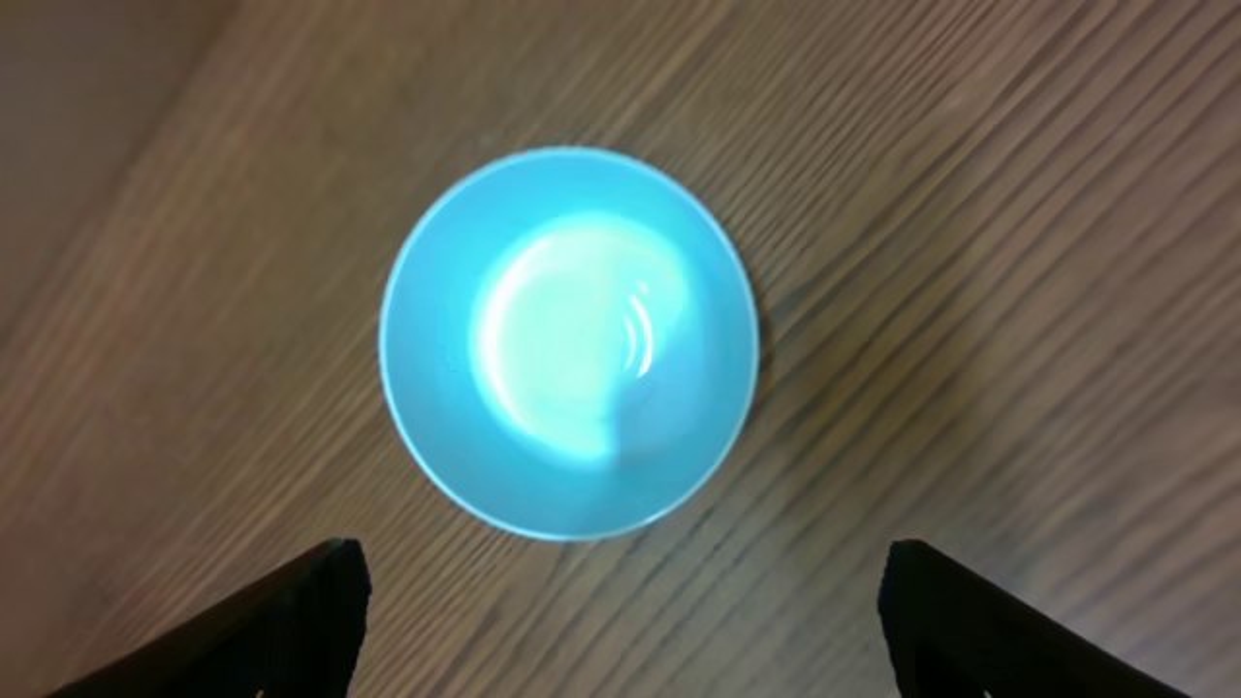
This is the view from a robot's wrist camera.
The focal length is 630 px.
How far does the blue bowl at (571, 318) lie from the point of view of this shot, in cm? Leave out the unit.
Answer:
24
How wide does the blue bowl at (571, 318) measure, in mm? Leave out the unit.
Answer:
122
